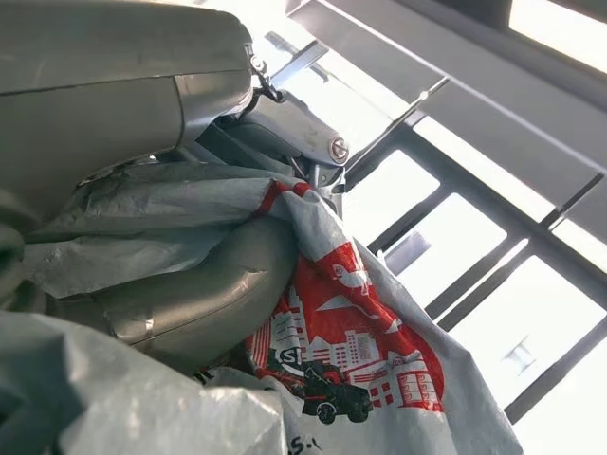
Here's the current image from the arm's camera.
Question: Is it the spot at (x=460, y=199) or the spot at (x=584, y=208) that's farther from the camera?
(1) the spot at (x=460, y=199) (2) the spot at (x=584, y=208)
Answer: (1)

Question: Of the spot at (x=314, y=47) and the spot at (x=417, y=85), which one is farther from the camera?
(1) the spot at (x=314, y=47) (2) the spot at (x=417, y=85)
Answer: (1)

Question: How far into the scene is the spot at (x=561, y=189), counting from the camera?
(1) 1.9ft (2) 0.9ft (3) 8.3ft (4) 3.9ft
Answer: (3)

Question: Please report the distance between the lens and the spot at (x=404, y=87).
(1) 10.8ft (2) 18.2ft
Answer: (1)

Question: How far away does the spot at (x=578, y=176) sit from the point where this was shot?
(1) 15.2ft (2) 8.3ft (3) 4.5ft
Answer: (2)

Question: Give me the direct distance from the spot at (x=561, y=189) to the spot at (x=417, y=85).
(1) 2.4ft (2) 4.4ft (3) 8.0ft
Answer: (2)

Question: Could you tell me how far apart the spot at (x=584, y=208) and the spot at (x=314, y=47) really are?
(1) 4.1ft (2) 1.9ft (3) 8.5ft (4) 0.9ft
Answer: (3)

